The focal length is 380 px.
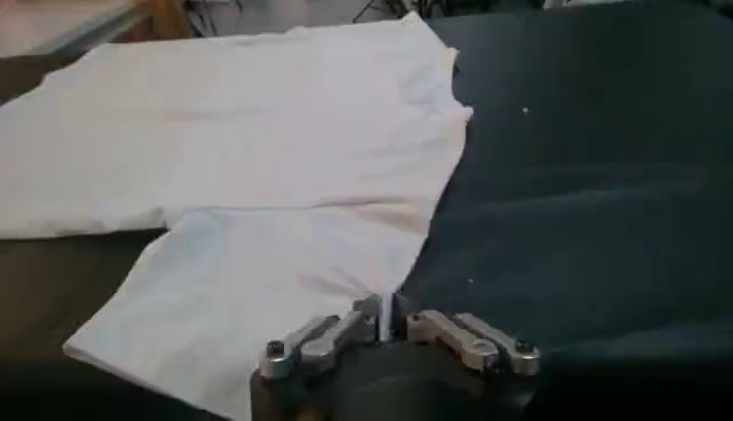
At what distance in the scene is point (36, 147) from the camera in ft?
1.287

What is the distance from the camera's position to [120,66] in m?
0.522

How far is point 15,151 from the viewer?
0.388 m

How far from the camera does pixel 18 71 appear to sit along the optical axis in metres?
0.555

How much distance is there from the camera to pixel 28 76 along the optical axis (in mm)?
536

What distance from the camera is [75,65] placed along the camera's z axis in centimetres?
54.6

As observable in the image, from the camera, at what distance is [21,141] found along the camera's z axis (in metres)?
0.403

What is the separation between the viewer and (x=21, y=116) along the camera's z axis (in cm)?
44.5
